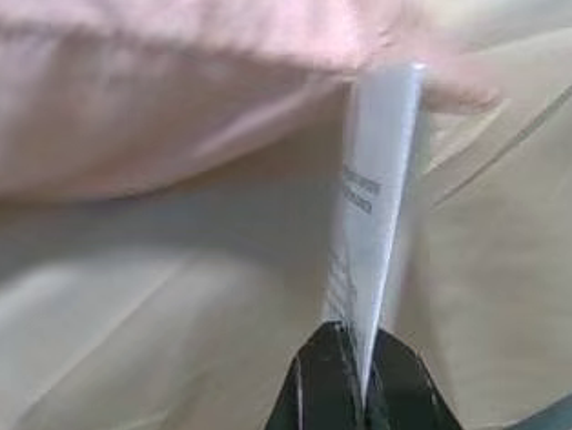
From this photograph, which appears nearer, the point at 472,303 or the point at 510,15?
the point at 510,15

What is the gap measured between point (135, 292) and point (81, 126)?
8.0 centimetres

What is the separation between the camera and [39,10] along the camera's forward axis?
155 millimetres

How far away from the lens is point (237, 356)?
258 mm

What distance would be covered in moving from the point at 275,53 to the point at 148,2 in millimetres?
29

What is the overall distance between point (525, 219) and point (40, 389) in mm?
184

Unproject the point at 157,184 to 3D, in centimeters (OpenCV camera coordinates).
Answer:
(-3.4, -0.8, 19.3)

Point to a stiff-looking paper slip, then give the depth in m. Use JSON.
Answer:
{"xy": [376, 204], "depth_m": 0.102}

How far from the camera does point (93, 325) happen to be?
0.783 ft

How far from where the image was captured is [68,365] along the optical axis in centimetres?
24.2

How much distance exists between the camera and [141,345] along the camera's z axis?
244mm

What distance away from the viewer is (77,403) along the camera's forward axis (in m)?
0.249

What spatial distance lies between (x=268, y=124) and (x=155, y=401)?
0.132 metres

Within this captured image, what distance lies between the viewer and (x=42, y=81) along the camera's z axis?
16.2 centimetres

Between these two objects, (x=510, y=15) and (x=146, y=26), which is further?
(x=510, y=15)

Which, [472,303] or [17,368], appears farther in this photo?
[472,303]

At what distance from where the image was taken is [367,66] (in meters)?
0.157

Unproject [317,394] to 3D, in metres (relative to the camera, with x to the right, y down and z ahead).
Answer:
(0.004, 0.021, 0.086)
